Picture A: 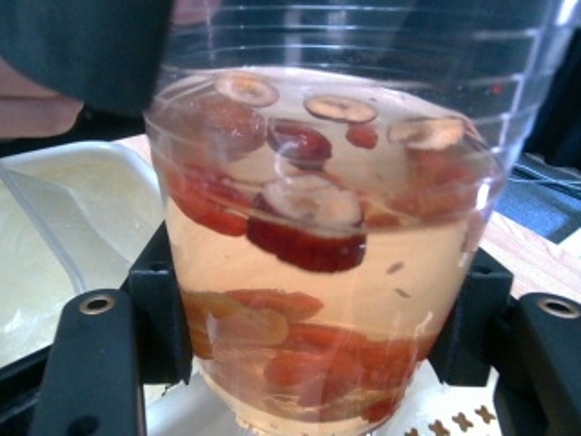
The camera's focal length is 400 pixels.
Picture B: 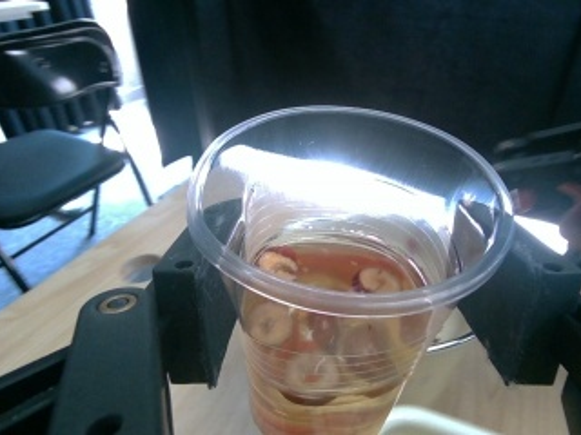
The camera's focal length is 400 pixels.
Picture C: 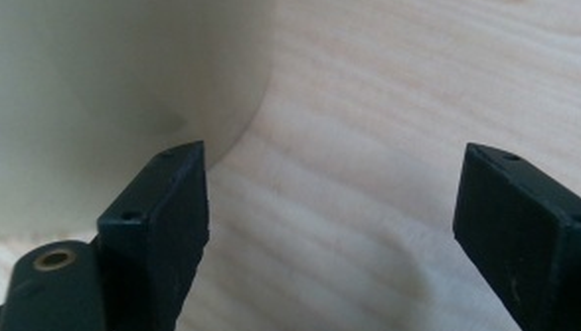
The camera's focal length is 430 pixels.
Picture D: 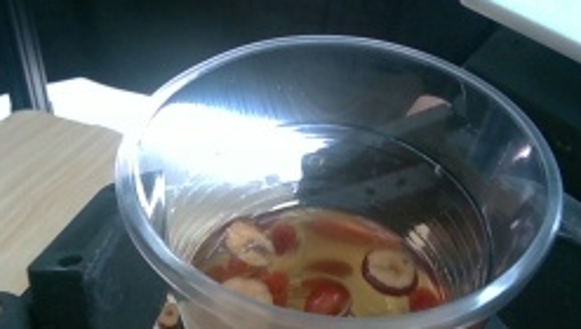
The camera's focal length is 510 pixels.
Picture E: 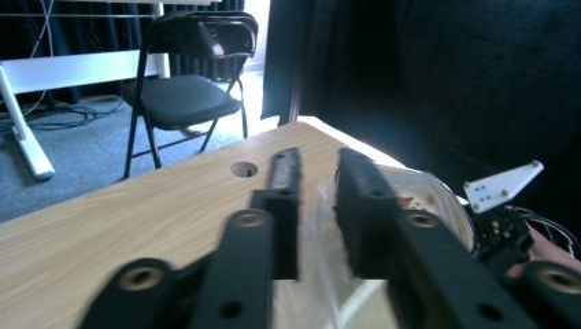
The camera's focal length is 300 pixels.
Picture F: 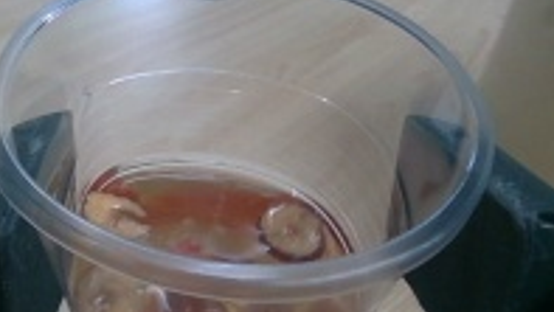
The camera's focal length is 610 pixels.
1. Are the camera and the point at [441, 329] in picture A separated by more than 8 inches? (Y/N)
N
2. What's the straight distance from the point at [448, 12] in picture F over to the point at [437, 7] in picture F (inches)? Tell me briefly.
About 0.4 inches.
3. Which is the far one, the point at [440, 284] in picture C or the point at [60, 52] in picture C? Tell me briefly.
The point at [440, 284] in picture C, it's more distant.
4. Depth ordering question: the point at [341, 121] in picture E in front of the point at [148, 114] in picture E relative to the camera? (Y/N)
N
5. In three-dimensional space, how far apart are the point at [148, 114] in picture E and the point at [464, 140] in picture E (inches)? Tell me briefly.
The distance is about 48.3 inches.
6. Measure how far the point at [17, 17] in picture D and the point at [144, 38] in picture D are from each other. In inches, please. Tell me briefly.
About 12.6 inches apart.
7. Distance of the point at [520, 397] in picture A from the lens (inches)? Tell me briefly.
2.8 inches.
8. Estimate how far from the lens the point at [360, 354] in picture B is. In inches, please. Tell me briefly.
It's about 3.1 inches away.
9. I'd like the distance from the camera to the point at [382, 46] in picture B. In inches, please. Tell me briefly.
About 47.8 inches from the camera.
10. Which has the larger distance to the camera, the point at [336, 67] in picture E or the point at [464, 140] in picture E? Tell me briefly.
the point at [336, 67] in picture E
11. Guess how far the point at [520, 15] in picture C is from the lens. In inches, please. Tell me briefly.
It's about 6.6 inches away.
